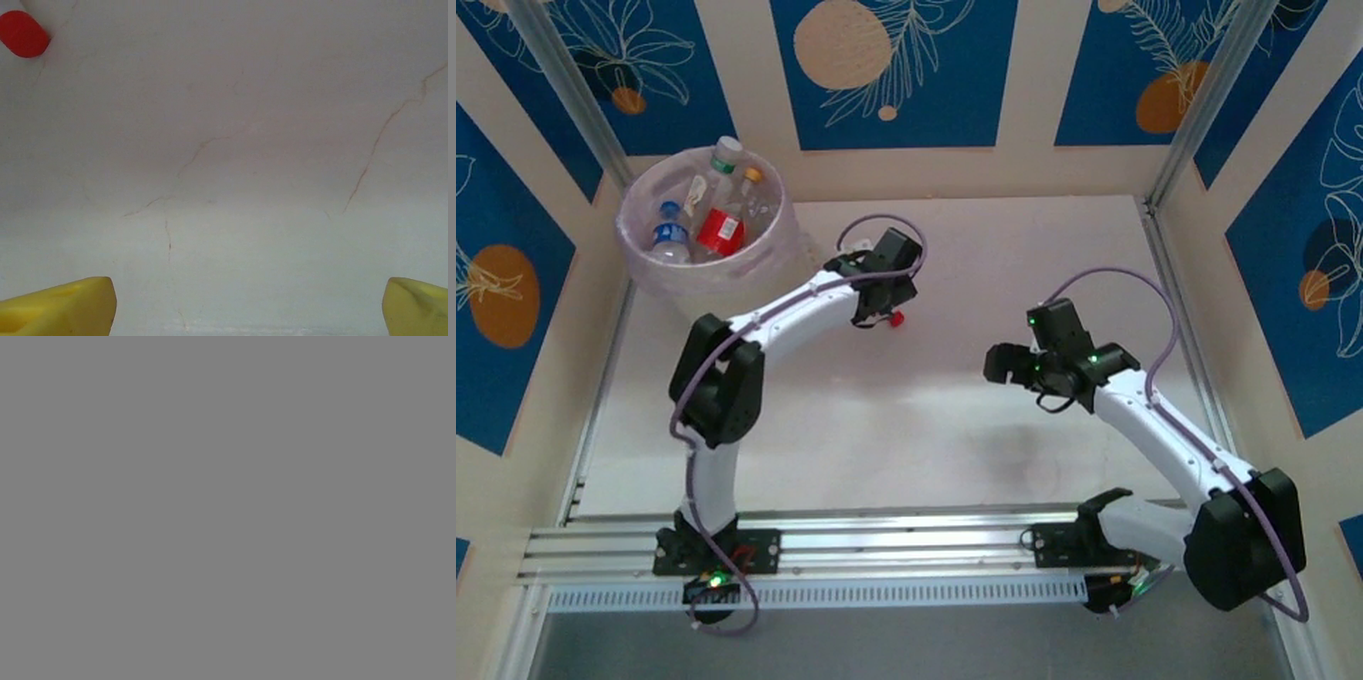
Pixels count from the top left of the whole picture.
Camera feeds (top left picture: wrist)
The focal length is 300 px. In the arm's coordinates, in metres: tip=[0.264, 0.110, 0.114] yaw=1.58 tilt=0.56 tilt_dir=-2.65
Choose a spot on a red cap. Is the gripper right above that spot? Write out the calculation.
Red cap: pixel (22, 34)
Spot straight below the gripper: (293, 242)
Offset right in the image ≈ -0.202 m
Offset up in the image ≈ 0.151 m
Image right, in the arm's axes = (cos(yaw), sin(yaw)) = (cos(1.58), sin(1.58)) = (-0.009, 1.000)
Image up, in the arm's axes = (-sin(yaw), cos(yaw)) = (-1.000, -0.009)
Move = offset right × image right + offset up × image up = -0.202 × (-0.009, 1.000) + 0.151 × (-1.000, -0.009) = (-0.149, -0.203) m
Goal = tip + move = (0.264, 0.110) + (-0.149, -0.203) = (0.115, -0.093) m
Length of the move = √((-0.149)² + (-0.203)²) = 0.252 m
Lined up (within 0.02 m)? 0.252 ≥ 0.02, so no
